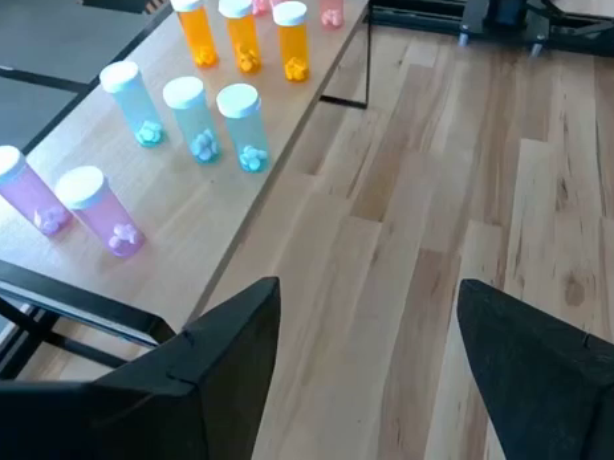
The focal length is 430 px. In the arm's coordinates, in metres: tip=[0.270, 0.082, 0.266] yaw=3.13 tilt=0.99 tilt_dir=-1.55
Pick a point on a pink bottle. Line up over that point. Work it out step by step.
Pink bottle: pixel (0, 169)
Going straight down, the gripper lands: below the picture
Error right in the picture ≈ -0.211 m
Error up in the picture ≈ 0.125 m
Picture right, in the arm's axes = (cos(yaw), sin(yaw)) = (cos(3.13), sin(3.13)) = (-1.000, 0.012)
Picture up, in the arm's axes = (-sin(yaw), cos(yaw)) = (-0.012, -1.000)
Move = error right × picture right + error up × picture up = -0.211 × (-1.000, 0.012) + 0.125 × (-0.012, -1.000) = (0.209, -0.128) m
Goal = tip + move = (0.270, 0.082) + (0.209, -0.128) = (0.479, -0.046) m
Length of the move = √(0.209² + (-0.128)²) = 0.245 m
Lined up before the move (within 0.02 m)? 0.245 ≥ 0.02, so no
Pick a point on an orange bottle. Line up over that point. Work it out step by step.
Orange bottle: pixel (204, 55)
Going straight down, the gripper lands: below the picture
Error right in the picture ≈ -0.138 m
Error up in the picture ≈ 0.306 m
Picture right, in the arm's axes = (cos(yaw), sin(yaw)) = (cos(3.13), sin(3.13)) = (-1.000, 0.012)
Picture up, in the arm's axes = (-sin(yaw), cos(yaw)) = (-0.012, -1.000)
Move = error right × picture right + error up × picture up = -0.138 × (-1.000, 0.012) + 0.306 × (-0.012, -1.000) = (0.134, -0.308) m
Goal = tip + move = (0.270, 0.082) + (0.134, -0.308) = (0.404, -0.226) m
Length of the move = √(0.134² + (-0.308)²) = 0.336 m
Lined up before the move (within 0.02 m)? 0.336 ≥ 0.02, so no
